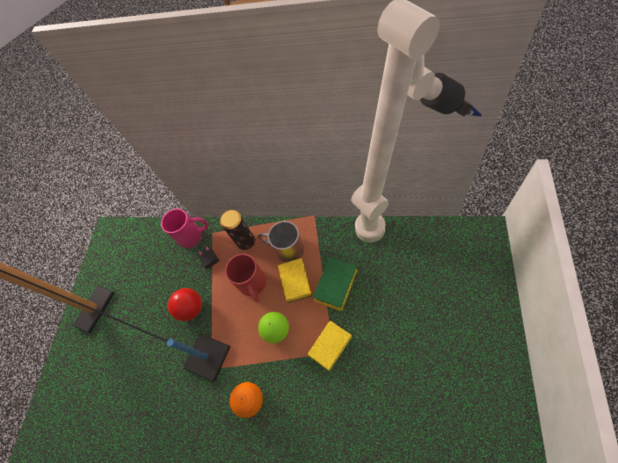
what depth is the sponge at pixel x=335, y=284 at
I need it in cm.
Maybe 90.8cm.

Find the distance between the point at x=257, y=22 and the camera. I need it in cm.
The depth is 86.5cm.

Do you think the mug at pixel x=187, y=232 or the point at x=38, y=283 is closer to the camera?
Going with the point at x=38, y=283.

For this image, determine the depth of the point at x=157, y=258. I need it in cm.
The camera is 105.4cm from the point at x=157, y=258.

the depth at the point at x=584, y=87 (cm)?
That's 196.1cm.

